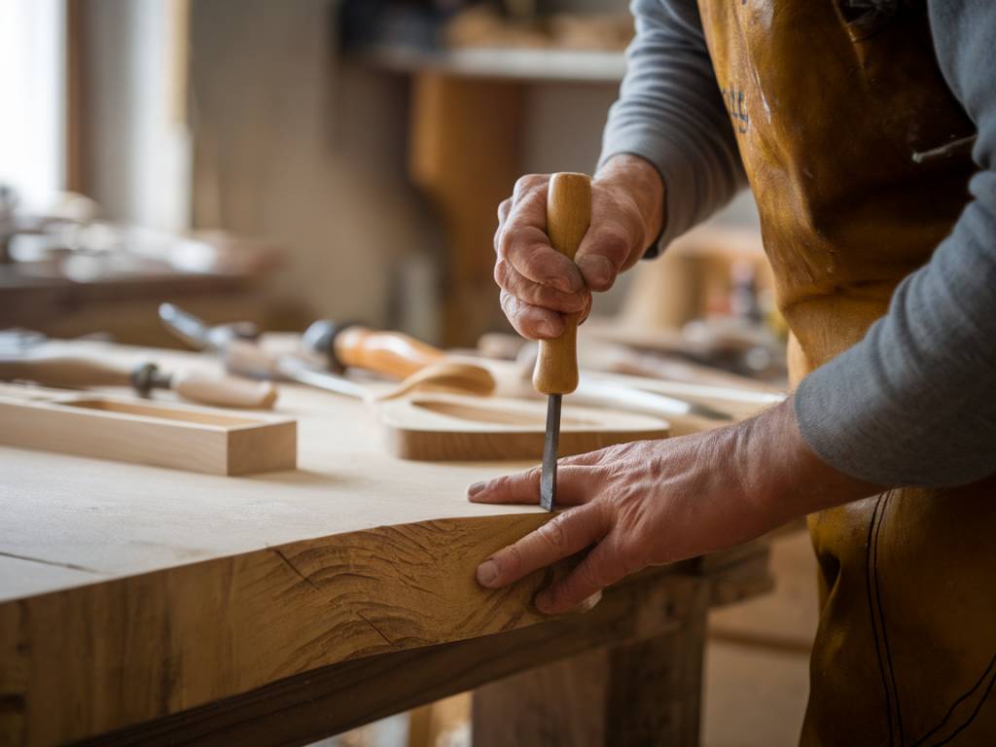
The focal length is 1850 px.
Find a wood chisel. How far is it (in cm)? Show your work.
Location: (563, 346)
Edges: (545, 508), (572, 173)
Apparent size = √((572 - 545)² + (508 - 173)²) = 336 px
Actual size ≈ 24.7 cm
Depth = focal length × actual size / apparent size = 1850 × 24.7 / 336 = 136.0 cm
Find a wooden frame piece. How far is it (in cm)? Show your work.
Location: (501, 427)
Edges: (383, 427), (668, 429)
Apparent size = √((668 - 383)² + (429 - 427)²) = 285 px
Actual size ≈ 23.6 cm
Depth = focal length × actual size / apparent size = 1850 × 23.6 / 285 = 153.2 cm
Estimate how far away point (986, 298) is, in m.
1.16
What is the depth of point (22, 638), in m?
1.10
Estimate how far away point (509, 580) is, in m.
1.31
